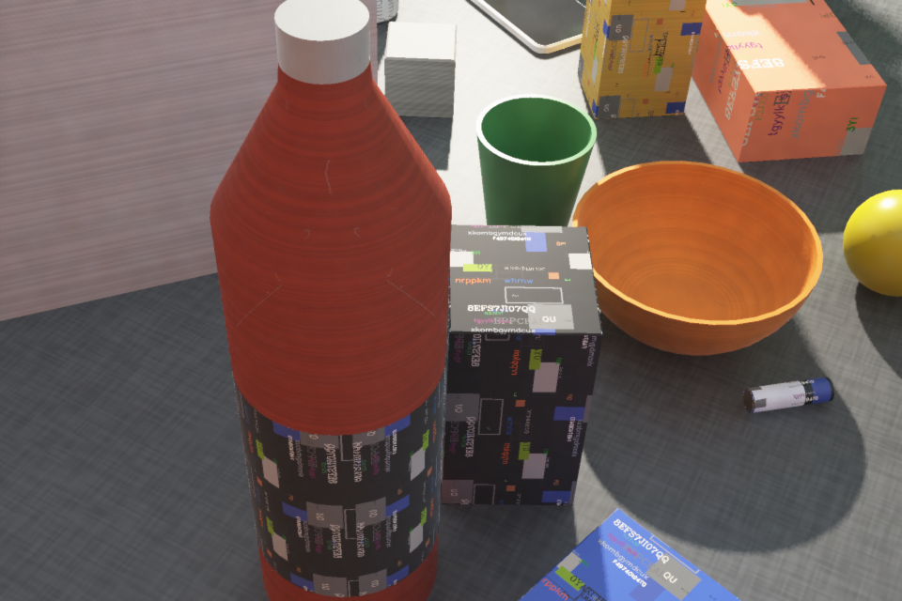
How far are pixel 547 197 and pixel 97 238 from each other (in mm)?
272

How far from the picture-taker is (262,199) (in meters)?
0.388

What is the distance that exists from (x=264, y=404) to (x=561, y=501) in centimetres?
22.1

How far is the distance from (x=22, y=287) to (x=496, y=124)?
0.309 m

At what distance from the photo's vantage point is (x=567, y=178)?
0.709 meters

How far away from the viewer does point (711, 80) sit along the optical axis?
0.873 m

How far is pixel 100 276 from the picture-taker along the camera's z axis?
2.307ft

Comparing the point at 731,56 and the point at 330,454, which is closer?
the point at 330,454

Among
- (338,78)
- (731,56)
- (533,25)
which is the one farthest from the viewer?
(533,25)

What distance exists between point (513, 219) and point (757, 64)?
22.9 cm

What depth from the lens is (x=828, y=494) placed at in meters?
0.624

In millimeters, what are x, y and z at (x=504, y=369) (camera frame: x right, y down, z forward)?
(25, 32, 538)

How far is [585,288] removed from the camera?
544 millimetres

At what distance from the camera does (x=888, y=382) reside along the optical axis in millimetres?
685

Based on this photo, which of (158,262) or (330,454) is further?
(158,262)

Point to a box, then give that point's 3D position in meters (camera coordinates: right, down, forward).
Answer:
(518, 363), at (0.031, 0.029, 0.535)

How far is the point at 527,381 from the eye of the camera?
54.4 centimetres

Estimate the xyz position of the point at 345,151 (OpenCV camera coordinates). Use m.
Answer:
(-0.035, -0.049, 0.379)
